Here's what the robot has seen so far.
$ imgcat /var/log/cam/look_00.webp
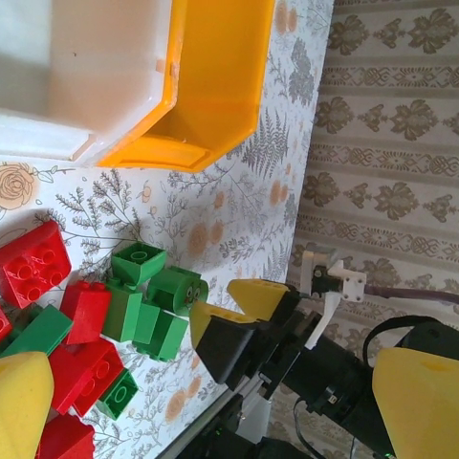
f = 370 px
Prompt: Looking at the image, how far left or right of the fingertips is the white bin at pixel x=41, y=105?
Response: left 9.9 cm

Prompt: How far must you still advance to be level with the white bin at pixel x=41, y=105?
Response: 15.6 cm

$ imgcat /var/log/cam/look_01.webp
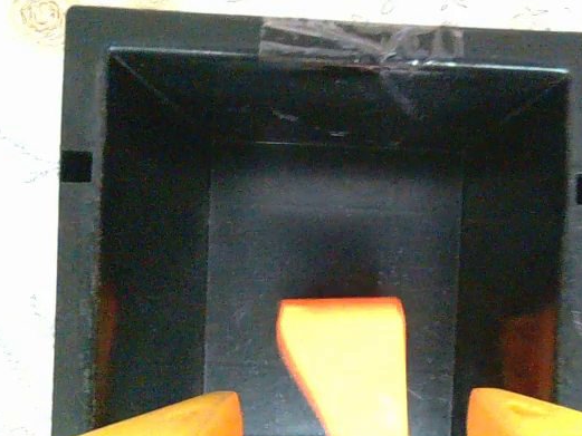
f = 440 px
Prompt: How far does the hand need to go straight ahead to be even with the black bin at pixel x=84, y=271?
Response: 1.7 cm

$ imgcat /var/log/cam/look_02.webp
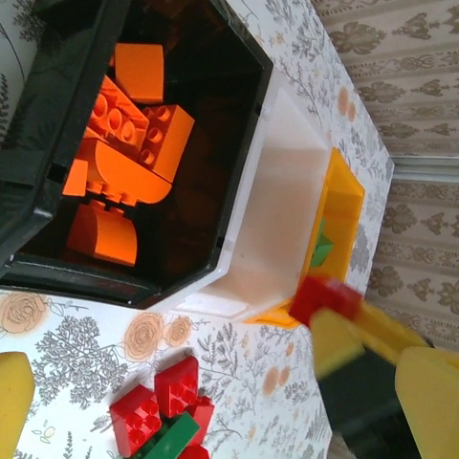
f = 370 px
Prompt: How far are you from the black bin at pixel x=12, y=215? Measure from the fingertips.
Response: 10.6 cm

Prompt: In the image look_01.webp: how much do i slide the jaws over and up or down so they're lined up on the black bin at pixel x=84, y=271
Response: left 6.2 cm, up 2.4 cm

